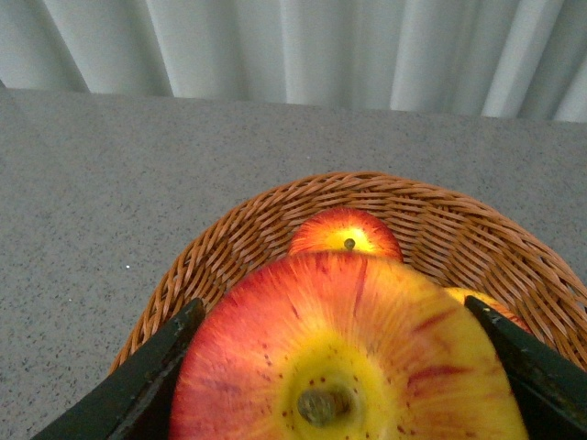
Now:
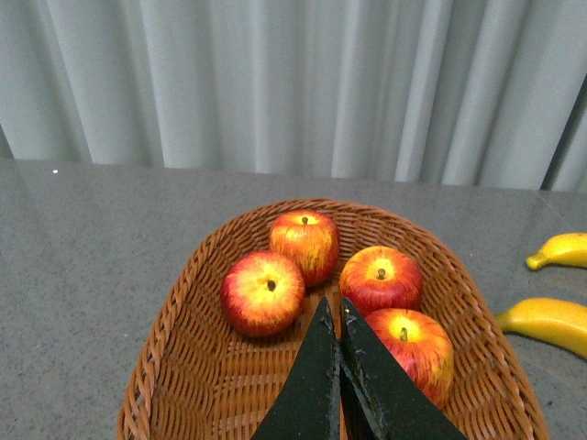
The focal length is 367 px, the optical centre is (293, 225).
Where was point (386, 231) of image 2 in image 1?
[472, 236]
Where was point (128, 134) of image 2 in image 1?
[125, 53]
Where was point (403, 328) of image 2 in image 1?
out of view
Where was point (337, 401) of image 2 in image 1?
on the gripper
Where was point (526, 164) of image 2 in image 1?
out of view
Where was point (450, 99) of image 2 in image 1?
out of view
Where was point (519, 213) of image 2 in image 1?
out of view
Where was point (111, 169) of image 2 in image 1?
[110, 100]
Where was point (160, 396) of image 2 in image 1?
out of view
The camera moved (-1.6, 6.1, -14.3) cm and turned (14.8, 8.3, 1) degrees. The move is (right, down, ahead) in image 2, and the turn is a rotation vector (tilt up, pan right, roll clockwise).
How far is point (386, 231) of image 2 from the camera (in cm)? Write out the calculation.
Match in image 1: (472, 236)
Lens distortion: small
With the camera's turn undone = (472, 236) rotated by (-14.8, -8.3, -1) degrees = (417, 328)
Shift in y = 328 - 231 = 97 px
Pixels from centre = 328 - 225 = 103 px
Depth = (focal length * move down - pixels from centre * move ahead) / shift = (367 * 6.1 - 103 * (-14.3)) / 97 = (2238.7 - (-1472.9)) / 97 = 3711.6 / 97 = 38.3 cm
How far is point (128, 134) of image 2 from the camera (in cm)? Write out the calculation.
Match in image 1: (125, 53)
Lens distortion: small
With the camera's turn undone = (125, 53) rotated by (-14.8, -8.3, -1) degrees = (71, 153)
Shift in x = 71 - 128 = -57 px
Pixels from centre = 71 - 293 = -222 px
Depth = (focal length * move right - pixels from centre * move ahead) / shift = (367 * (-1.6) - (-222) * (-14.3)) / (-57) = (-587.2 - 3174.6) / (-57) = -3761.8 / (-57) = 66.0 cm
